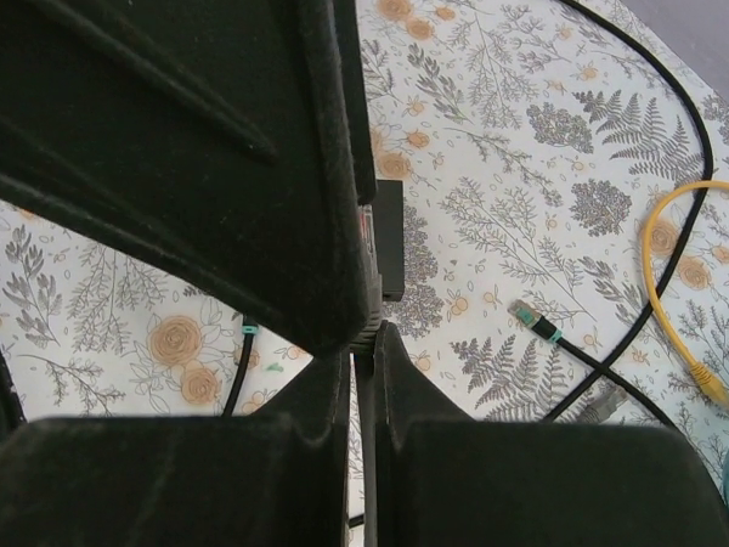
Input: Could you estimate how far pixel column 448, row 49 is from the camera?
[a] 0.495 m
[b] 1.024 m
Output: [a]
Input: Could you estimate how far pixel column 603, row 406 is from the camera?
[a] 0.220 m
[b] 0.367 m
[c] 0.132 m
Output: [b]
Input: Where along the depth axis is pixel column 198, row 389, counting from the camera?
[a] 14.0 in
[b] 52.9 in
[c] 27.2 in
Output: [a]
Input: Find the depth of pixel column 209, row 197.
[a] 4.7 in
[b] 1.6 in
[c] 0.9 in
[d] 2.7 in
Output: [d]
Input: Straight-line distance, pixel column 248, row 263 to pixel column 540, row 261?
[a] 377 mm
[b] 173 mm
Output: [a]
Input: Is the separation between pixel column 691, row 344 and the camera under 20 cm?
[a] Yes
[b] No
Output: [b]
